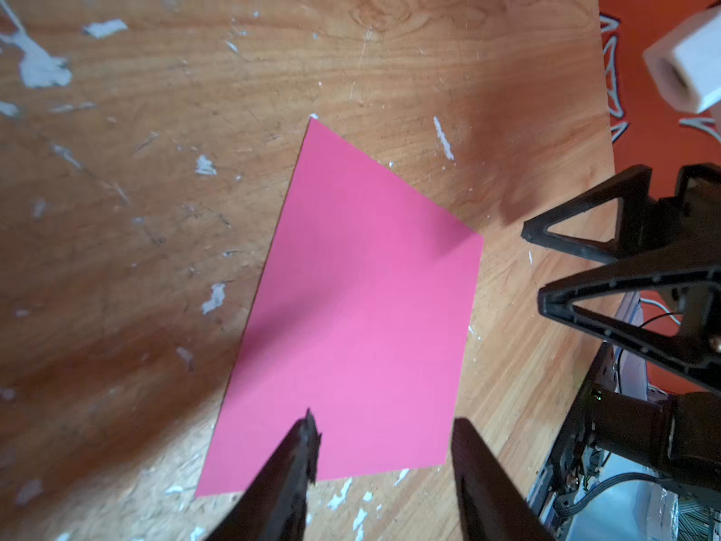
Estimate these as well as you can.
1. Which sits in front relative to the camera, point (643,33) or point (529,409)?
Point (529,409)
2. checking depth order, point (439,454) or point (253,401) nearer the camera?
Point (253,401)
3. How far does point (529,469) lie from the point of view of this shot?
27.1 centimeters
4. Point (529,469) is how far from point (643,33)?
57.1 centimeters
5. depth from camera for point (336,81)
14.1 centimeters
